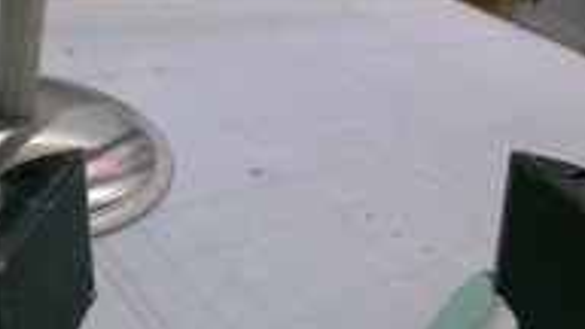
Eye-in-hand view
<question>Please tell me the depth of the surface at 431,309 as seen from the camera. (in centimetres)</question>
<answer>27.7 cm</answer>
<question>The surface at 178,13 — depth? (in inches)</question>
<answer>20.0 in</answer>
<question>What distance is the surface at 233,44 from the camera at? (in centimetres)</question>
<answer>48.2 cm</answer>
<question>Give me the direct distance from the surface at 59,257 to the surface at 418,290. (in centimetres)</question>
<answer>22.1 cm</answer>
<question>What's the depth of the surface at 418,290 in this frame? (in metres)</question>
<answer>0.285 m</answer>
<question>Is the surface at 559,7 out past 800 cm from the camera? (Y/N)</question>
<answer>N</answer>
